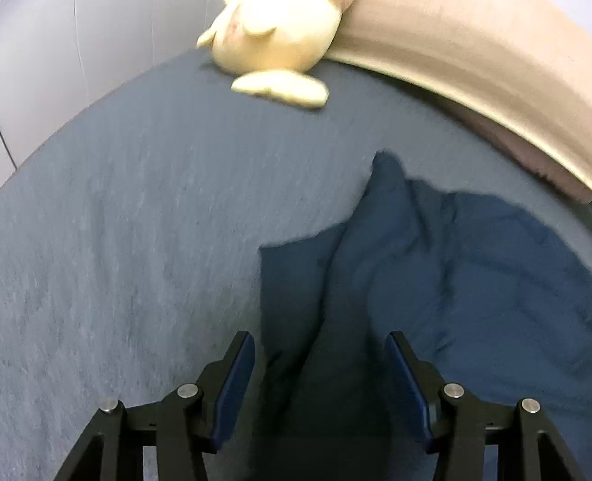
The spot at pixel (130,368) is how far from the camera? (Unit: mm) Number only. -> 122
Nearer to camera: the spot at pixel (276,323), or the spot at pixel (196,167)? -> spot at pixel (276,323)
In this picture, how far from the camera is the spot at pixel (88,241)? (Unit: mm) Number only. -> 161
